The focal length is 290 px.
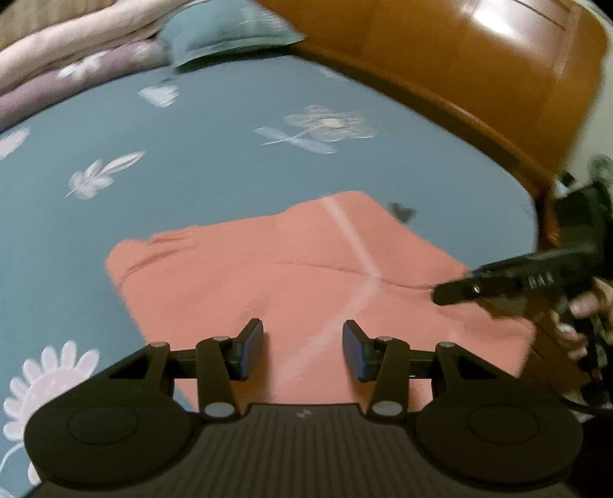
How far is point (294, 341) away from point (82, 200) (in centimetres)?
31.2

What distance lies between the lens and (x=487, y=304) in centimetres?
21.1

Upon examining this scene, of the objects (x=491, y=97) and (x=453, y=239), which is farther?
(x=491, y=97)

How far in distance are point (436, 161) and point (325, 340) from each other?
1.515 ft

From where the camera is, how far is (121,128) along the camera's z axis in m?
0.377

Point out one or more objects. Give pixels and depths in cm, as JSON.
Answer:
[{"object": "bed", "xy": [215, 161], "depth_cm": 35.6}]

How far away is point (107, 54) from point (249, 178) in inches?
25.18

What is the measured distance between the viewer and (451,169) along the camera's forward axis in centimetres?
48.4

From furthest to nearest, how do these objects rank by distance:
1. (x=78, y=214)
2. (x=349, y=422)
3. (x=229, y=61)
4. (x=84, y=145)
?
(x=229, y=61), (x=84, y=145), (x=78, y=214), (x=349, y=422)

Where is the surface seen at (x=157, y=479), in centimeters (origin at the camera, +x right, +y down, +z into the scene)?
(-2.8, 4.1, 3.6)

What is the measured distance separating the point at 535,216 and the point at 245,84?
72.0 cm

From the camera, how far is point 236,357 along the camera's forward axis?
100 millimetres

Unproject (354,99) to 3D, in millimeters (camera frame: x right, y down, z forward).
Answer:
(121, -386, 604)

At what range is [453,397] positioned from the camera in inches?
2.42

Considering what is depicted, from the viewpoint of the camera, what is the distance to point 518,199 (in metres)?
0.492

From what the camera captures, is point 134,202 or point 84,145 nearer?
point 134,202

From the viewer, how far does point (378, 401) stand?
64mm

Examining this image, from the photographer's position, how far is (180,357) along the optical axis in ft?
0.312
